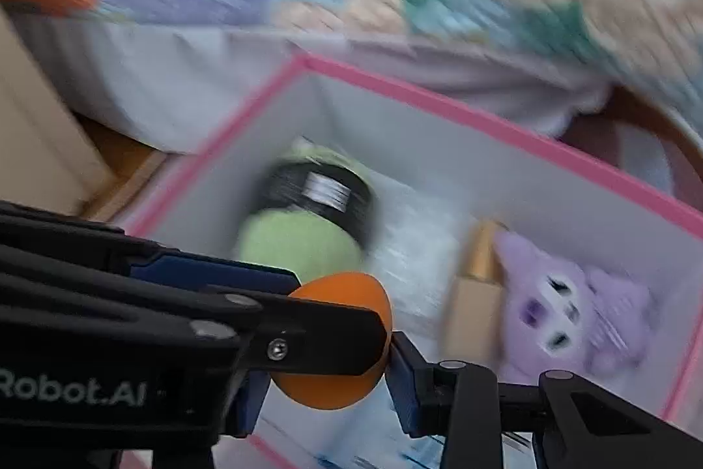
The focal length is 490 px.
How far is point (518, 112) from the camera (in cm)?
31.4
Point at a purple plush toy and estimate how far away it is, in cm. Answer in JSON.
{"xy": [573, 319], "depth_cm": 24.7}
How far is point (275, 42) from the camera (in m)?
0.345
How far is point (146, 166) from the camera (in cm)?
45.5
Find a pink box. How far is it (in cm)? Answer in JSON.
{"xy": [559, 196], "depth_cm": 25.2}
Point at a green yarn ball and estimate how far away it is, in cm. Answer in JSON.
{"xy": [298, 240], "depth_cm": 27.6}
